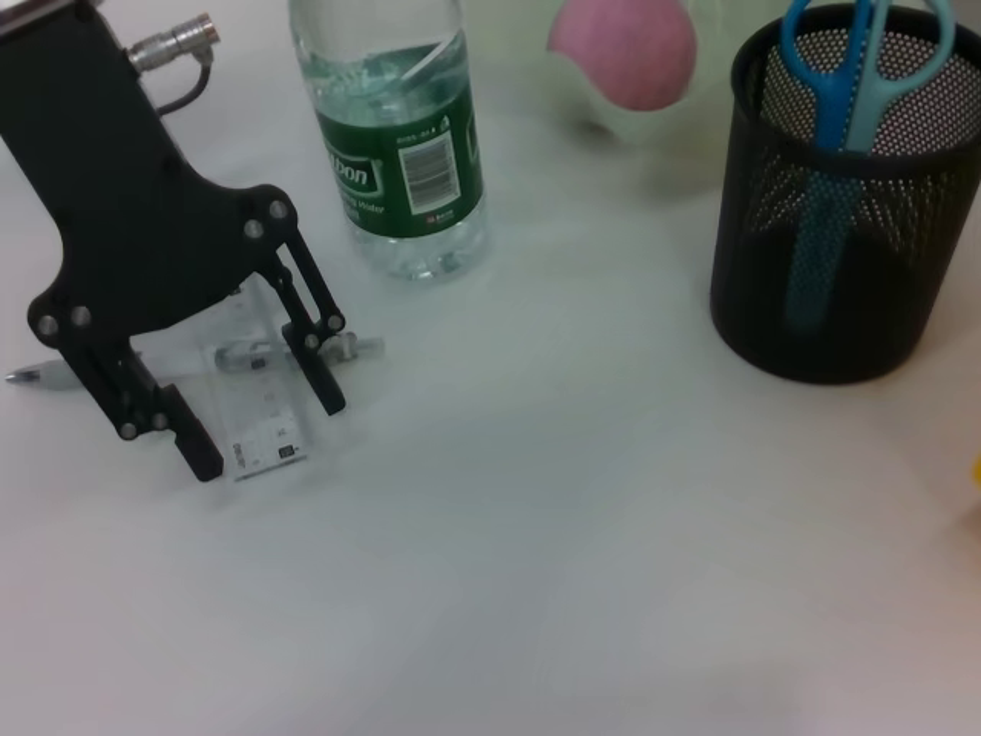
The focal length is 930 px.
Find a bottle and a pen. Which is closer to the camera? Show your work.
Bottle: at (383, 62), depth ≈ 31.3 cm
Pen: at (242, 356), depth ≈ 36.5 cm
Depths: 31.3 < 36.5
Closer to the camera: bottle
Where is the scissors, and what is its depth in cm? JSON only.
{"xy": [853, 95], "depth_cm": 30.9}
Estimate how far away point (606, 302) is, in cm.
37.8
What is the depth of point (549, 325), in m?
0.373
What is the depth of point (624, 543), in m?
0.308
